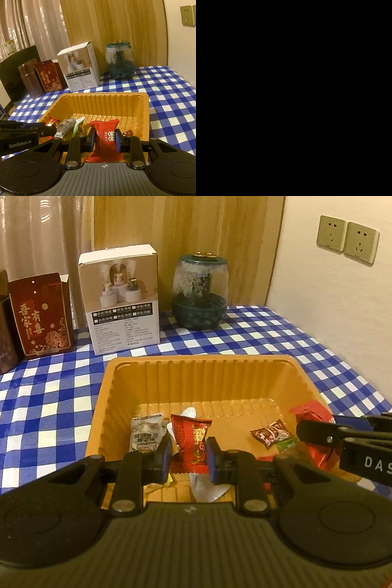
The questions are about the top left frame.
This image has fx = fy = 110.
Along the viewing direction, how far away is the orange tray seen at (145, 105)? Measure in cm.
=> roughly 23.2 cm
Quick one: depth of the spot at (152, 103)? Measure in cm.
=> roughly 32.7 cm
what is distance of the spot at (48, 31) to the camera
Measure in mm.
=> roughly 1179 mm
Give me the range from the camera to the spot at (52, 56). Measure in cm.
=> roughly 138.6 cm
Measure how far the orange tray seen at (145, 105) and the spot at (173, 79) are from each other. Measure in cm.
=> roughly 30.5 cm
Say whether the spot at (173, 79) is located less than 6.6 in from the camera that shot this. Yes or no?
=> no
